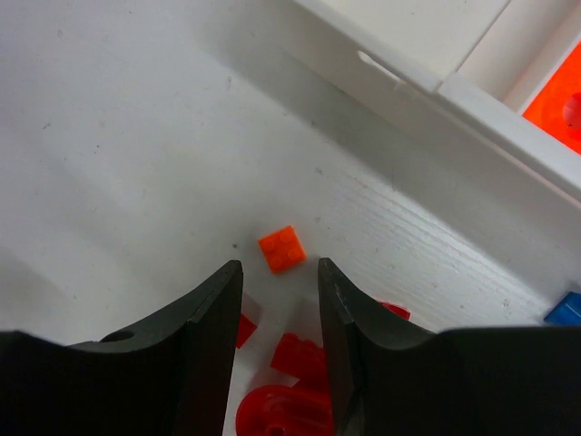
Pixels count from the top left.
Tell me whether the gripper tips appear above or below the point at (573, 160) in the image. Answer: Below.
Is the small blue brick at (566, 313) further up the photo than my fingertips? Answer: No.
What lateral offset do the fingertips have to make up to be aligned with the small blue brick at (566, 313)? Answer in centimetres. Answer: Right by 11.0 centimetres.
